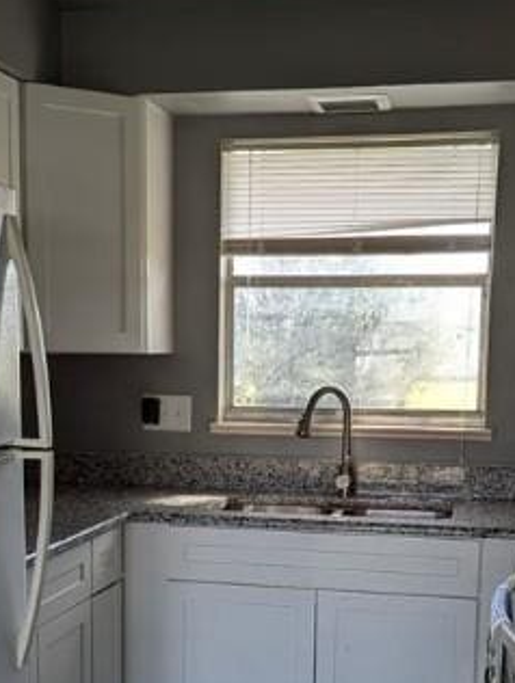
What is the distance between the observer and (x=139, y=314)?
3588 millimetres

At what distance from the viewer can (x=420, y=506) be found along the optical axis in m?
3.53

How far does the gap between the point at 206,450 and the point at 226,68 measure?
1.24 m

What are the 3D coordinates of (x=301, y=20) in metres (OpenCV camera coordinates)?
(0.14, -0.99, 3.71)

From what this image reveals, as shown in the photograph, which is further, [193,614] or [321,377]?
[321,377]

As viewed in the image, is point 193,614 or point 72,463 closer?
point 193,614

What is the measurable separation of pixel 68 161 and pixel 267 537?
134cm

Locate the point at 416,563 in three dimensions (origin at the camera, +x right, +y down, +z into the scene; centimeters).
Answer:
(45, 62, 307)

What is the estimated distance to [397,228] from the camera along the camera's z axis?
3.75 meters

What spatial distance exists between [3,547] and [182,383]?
179 cm

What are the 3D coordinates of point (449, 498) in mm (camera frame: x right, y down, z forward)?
(627, 512, 3600)

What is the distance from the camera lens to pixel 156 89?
3.78m

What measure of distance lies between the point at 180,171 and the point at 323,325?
71 cm

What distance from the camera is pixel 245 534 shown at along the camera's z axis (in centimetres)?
319

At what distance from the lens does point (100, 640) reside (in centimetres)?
305

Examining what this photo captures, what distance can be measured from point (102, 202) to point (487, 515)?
153cm

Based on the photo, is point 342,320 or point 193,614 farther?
point 342,320

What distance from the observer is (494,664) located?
7.51 feet

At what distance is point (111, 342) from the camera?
359 cm

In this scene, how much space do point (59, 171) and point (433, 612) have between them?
5.83 ft

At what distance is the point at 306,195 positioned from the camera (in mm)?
3821
